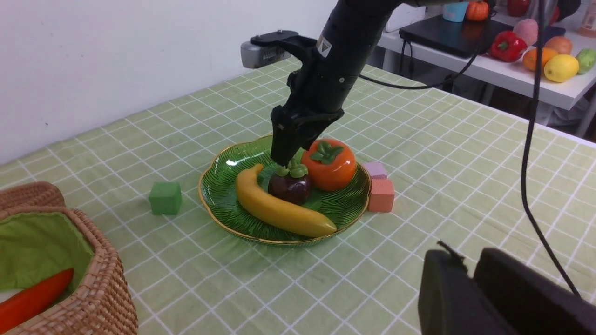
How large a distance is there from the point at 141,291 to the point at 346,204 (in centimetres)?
28.7

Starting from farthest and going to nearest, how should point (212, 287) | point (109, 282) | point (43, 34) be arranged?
1. point (43, 34)
2. point (212, 287)
3. point (109, 282)

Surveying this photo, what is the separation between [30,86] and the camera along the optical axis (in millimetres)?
650

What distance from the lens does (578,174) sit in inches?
27.06

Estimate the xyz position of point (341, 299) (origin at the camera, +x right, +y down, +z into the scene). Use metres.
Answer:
(0.046, 0.146, 0.485)

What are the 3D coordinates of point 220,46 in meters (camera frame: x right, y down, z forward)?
(-0.165, -0.258, 0.863)

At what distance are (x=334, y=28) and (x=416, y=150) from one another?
1.200ft

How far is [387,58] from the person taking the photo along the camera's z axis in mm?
1199

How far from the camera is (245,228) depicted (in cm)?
56.0

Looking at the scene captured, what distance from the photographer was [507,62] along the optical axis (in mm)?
1080

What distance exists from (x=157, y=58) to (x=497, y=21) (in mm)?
1028

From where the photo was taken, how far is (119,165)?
66.8 centimetres

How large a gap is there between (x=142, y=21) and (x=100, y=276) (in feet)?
1.680

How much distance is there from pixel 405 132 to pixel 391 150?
0.070 meters

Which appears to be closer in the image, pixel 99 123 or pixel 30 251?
pixel 30 251

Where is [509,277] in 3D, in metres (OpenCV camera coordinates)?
(0.049, 0.024, 0.099)

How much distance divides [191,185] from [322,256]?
0.774ft

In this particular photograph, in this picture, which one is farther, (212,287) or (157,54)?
(157,54)

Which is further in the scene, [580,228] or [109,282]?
[580,228]

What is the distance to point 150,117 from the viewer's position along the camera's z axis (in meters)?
0.789

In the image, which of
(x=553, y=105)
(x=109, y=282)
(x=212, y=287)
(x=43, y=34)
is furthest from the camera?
(x=553, y=105)

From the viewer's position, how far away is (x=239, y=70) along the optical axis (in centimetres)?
92.9

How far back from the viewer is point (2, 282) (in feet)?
1.460
